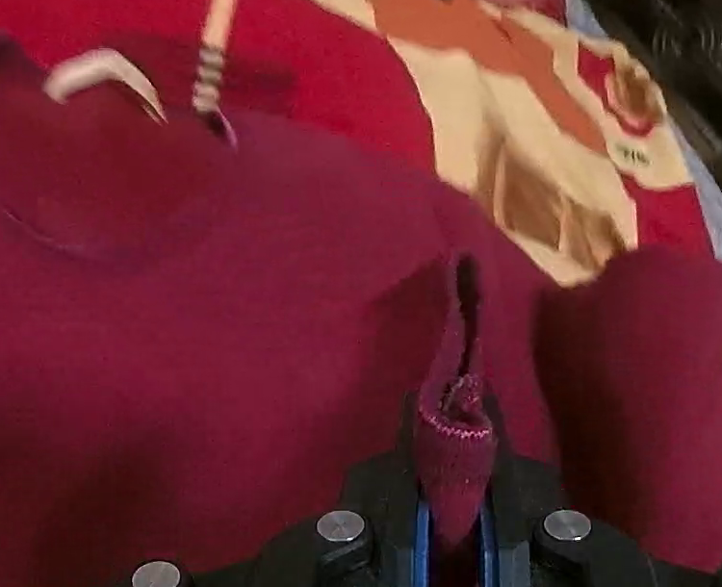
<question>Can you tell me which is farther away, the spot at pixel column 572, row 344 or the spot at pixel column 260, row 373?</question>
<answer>The spot at pixel column 572, row 344.</answer>
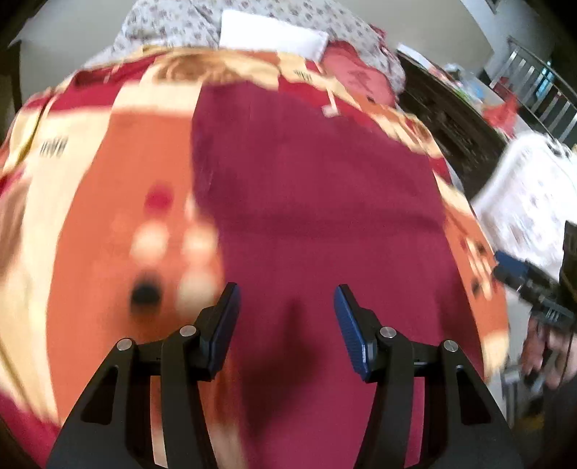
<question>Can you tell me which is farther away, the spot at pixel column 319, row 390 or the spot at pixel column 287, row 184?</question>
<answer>The spot at pixel column 287, row 184.</answer>
